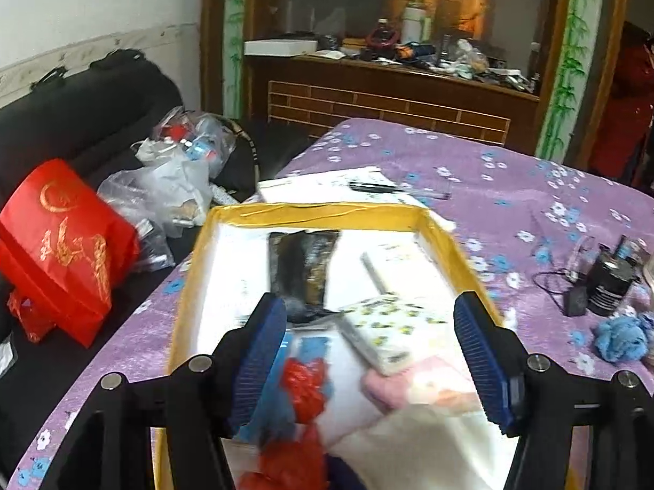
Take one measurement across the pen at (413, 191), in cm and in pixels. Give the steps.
Actual size ~ 14.9 cm
Opposite edges: (348, 185), (451, 196)
Size in the image = sqrt((451 - 348)**2 + (196 - 185)**2) = 104 px
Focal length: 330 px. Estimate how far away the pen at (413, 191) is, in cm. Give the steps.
Distance from the camera = focal length * actual size / size in the image = 330 * 14.9 / 104 = 47.3 cm
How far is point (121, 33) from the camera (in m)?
0.932
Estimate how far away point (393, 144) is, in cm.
62.3
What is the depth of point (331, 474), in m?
0.131
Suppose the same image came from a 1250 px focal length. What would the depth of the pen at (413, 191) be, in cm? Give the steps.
Distance from the camera = focal length * actual size / size in the image = 1250 * 14.9 / 104 = 179.1 cm
